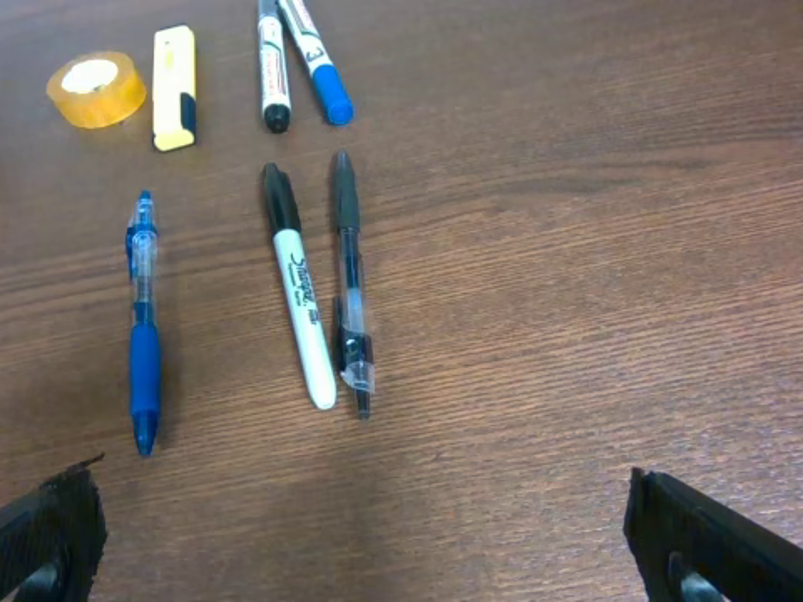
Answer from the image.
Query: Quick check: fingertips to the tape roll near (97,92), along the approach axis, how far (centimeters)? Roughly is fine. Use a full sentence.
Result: The fingertips would draw even with the tape roll near (97,92) after a forward move of 27 centimeters.
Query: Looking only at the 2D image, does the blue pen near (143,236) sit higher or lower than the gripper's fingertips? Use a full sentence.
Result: In the 2D image, the blue pen near (143,236) appears higher than the gripper's fingertips.
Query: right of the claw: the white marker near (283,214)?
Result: no
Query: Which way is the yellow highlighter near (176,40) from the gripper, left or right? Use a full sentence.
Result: In this image, the yellow highlighter near (176,40) sits on the gripper's left.
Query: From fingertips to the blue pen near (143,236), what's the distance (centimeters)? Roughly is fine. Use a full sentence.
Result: The blue pen near (143,236) is located 21 centimeters from the end effector's fingertips.
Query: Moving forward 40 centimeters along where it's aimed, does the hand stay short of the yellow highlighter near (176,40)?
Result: no
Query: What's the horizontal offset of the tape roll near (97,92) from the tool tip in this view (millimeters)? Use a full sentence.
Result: The lateral shift required before the jaws line up with the tape roll near (97,92) is 165 millimeters to the left.
